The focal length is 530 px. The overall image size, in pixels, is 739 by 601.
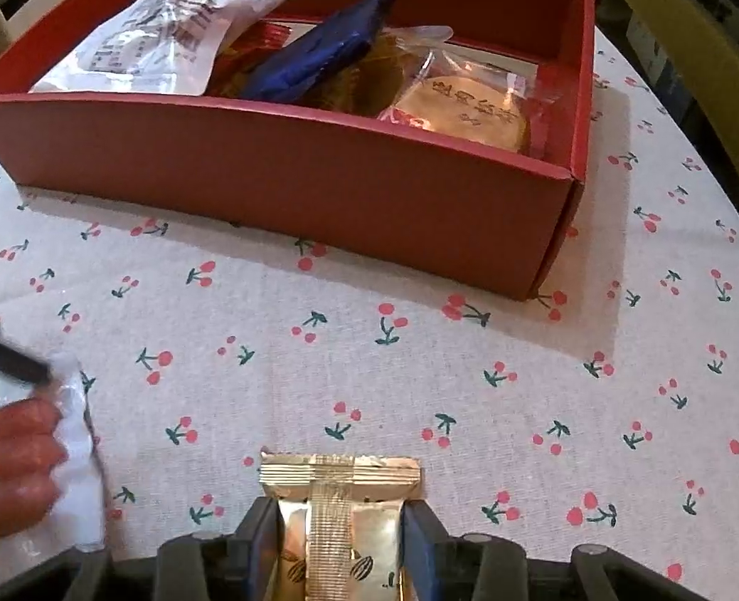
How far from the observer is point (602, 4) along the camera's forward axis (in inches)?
24.58

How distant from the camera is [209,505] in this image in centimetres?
16.3

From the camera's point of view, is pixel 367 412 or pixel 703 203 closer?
pixel 367 412

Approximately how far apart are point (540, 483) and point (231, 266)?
0.477ft

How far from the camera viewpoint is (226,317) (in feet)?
0.660

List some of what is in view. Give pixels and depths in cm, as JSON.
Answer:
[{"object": "round wrapped cake", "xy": [463, 112], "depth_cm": 19.6}, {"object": "white bag", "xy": [168, 30], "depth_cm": 19.6}, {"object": "red box", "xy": [304, 179], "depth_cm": 18.5}, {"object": "gold snack packet", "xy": [340, 551], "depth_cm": 12.8}, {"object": "blue wrapper", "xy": [323, 48], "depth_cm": 19.7}]

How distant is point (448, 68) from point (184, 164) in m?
0.114

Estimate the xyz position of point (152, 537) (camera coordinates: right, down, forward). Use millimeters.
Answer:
(-74, 78, 156)

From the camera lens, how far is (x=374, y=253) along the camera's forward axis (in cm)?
21.0

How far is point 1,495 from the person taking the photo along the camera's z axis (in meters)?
0.152

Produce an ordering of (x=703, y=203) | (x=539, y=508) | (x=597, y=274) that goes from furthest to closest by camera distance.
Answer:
(x=703, y=203)
(x=597, y=274)
(x=539, y=508)

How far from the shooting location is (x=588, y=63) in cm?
17.8

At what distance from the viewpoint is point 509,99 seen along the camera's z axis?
0.203m

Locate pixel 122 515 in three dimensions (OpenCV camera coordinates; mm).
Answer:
(-86, 73, 160)

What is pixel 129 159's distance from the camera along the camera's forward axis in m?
0.206

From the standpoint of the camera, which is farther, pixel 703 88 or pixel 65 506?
pixel 703 88

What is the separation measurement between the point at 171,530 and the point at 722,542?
0.661 feet
